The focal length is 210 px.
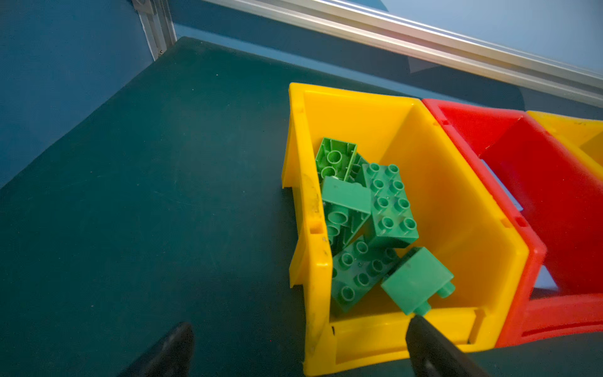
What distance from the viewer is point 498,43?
0.310 m

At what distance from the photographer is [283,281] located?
6.36 inches

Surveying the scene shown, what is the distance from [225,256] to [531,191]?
28.1 cm

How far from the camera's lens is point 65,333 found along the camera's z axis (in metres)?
0.126

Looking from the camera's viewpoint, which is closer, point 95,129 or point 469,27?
point 95,129

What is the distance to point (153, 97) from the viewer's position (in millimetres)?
257

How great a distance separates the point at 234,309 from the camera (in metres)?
0.146

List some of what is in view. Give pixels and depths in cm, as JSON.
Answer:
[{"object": "green-filled bin", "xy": [457, 202], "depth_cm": 14.4}]

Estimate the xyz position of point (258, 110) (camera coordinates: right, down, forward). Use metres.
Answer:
(-0.053, -0.106, 0.272)

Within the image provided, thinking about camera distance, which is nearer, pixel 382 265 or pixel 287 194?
pixel 382 265

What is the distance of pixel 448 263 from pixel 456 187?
4.9 cm

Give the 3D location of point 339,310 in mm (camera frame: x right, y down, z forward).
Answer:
(28, 72, 146)

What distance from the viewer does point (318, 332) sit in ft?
0.339

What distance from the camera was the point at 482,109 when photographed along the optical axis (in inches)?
8.04

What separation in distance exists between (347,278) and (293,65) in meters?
0.335

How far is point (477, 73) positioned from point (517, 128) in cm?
15.6

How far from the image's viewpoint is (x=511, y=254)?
0.113 metres

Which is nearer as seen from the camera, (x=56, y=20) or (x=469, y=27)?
(x=56, y=20)
